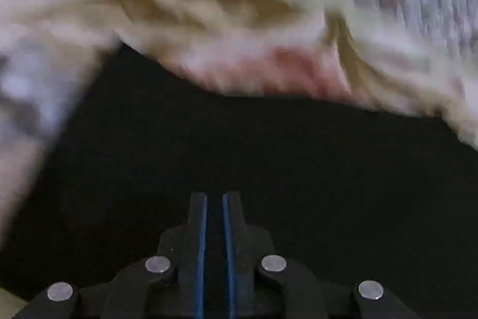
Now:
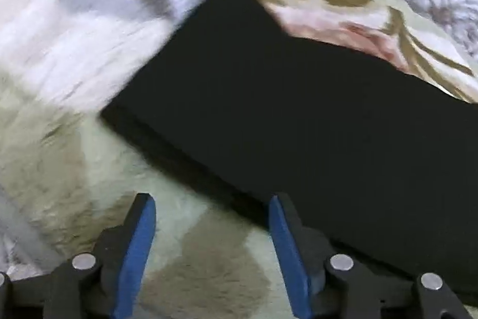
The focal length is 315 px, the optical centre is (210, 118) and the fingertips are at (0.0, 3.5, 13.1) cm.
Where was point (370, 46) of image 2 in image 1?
[301, 78]
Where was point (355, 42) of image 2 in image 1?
[282, 78]
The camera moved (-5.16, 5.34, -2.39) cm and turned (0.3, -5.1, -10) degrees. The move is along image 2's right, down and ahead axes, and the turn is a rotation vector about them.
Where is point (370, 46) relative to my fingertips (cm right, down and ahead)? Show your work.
In image 1: (301, 78)
Lens distortion: too large to triangulate
Depth by eye ≈ 27.1 cm
Right of the camera ≈ 15.5 cm
Down from the camera ≈ -6.9 cm
Offset = (right, down, depth) - fingertips = (15.5, -6.9, 27.1) - (0.0, 3.5, 13.1) = (15.5, -10.4, 14.0) cm
Is that point where the fingertips would close? no
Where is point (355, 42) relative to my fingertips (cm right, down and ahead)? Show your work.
In image 1: (282, 78)
Lens distortion: too large to triangulate
Depth by eye ≈ 27.0 cm
Right of the camera ≈ 13.8 cm
Down from the camera ≈ -7.1 cm
Offset = (right, down, depth) - fingertips = (13.8, -7.1, 27.0) - (0.0, 3.5, 13.1) = (13.8, -10.6, 13.9) cm
Is that point where the fingertips would close? no
